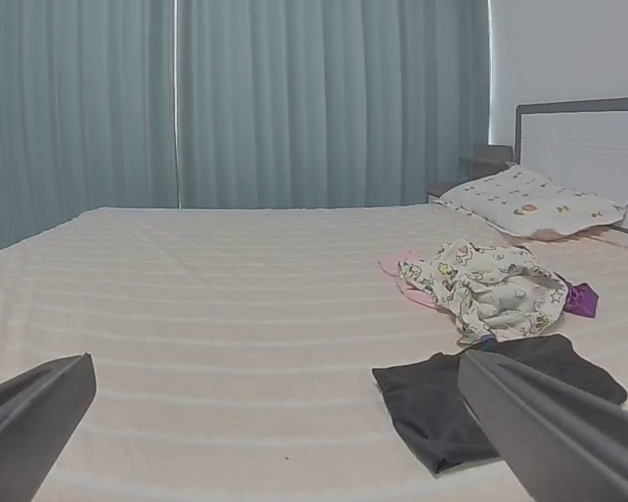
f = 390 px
### What's the range from the camera to point [497, 221]?
1.30 m

### Checking: how far is point [325, 83] from point [220, 199]?
0.82 m

### What distance separates point [27, 16] from the camera?
1.58 m

### the depth at point [325, 83]?
1.88 m

